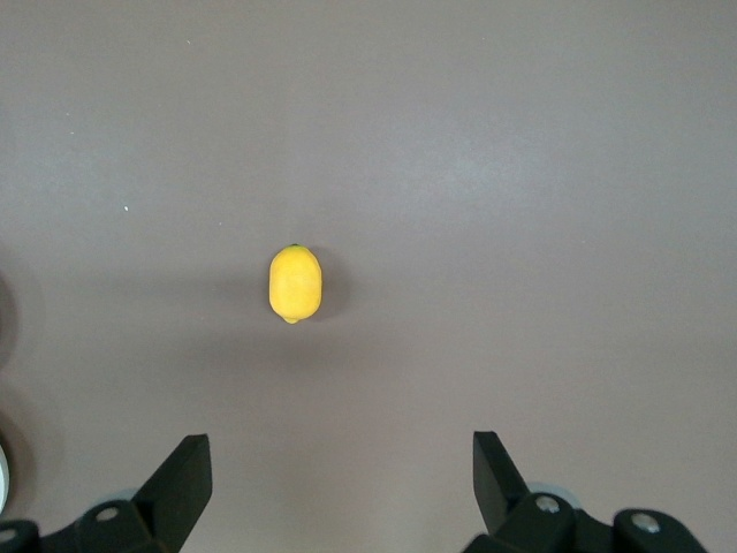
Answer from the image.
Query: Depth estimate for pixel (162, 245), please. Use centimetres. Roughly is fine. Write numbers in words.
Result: fifty-six centimetres
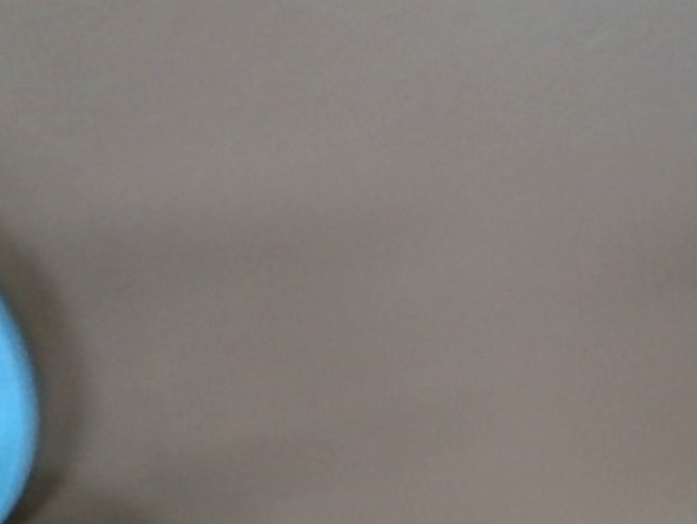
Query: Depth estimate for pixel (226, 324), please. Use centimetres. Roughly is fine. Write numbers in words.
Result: forty-one centimetres
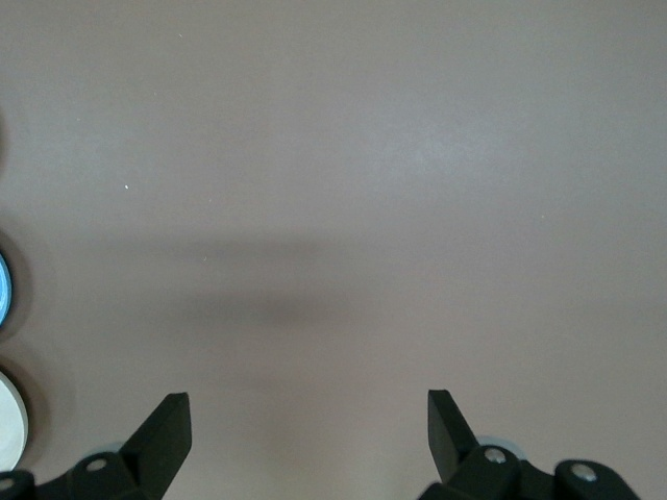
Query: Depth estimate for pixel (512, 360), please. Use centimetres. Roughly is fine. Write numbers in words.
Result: fifty-six centimetres
